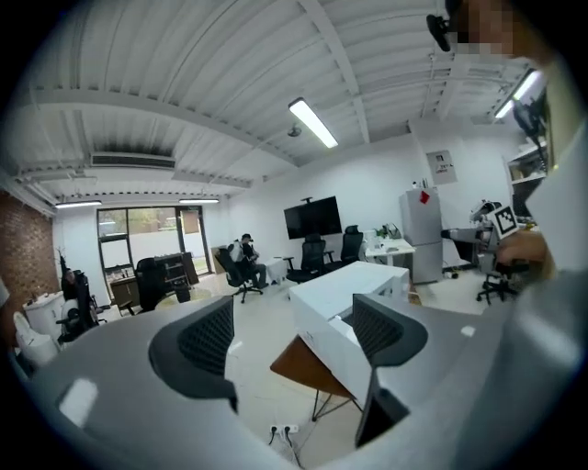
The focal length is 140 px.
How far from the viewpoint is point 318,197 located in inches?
121.64

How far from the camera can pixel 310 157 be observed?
3.075 metres

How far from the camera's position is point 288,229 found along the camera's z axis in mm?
3062

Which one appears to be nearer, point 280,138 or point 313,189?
point 280,138

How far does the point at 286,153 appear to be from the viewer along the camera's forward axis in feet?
9.436

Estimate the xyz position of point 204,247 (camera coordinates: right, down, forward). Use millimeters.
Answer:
(-3142, 574, 4208)

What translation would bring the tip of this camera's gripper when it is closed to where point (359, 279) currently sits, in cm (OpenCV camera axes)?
(24.8, 14.3, 39.6)

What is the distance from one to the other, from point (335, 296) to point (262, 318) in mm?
1833

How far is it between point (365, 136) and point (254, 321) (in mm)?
3632

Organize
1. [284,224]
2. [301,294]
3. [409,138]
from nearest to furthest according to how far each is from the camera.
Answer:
1. [301,294]
2. [409,138]
3. [284,224]

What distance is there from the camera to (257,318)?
1.794 m

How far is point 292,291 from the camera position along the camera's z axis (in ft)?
1.702

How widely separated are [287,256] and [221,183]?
2.663 m

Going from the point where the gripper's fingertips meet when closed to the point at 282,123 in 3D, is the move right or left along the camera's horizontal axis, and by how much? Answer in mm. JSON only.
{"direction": "left", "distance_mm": 223}

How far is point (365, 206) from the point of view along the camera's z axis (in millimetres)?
2587

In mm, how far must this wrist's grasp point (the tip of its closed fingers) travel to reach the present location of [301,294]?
409

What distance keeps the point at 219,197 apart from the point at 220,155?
8.570 feet

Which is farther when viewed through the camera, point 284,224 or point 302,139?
point 284,224

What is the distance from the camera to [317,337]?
38.0 centimetres

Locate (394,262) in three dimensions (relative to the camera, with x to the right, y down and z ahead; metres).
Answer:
(1.835, 0.602, 2.209)

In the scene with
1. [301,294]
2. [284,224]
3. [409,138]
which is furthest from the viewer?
[284,224]

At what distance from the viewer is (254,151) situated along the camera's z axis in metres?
2.495

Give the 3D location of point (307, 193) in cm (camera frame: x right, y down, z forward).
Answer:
(27.4, -90.5, 322.9)

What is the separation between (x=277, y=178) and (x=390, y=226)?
2966mm

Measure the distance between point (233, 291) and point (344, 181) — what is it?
3433 mm

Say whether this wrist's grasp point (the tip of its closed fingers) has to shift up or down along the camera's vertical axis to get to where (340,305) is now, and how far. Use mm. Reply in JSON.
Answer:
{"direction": "down", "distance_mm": 165}
